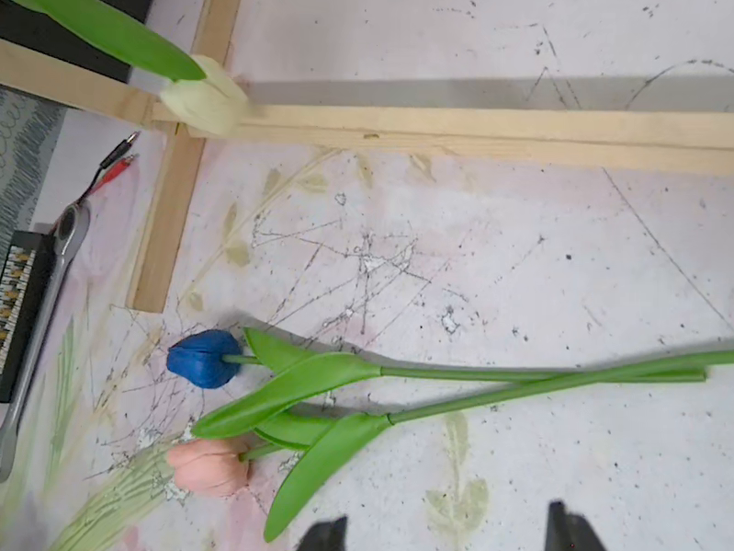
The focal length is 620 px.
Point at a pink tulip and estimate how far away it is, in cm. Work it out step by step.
Pixel: (210, 470)
Opposite edges: (172, 468), (249, 468)
Apparent size = 249 - 172 = 77 px
True size ~ 4.3 cm
Distance from the camera = focal length * true size / apparent size = 620 * 4.3 / 77 = 34.6 cm
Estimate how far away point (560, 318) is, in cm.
28.6
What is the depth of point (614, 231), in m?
0.282
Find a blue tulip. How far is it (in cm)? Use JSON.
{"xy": [198, 362], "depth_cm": 37.6}
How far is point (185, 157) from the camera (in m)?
0.474
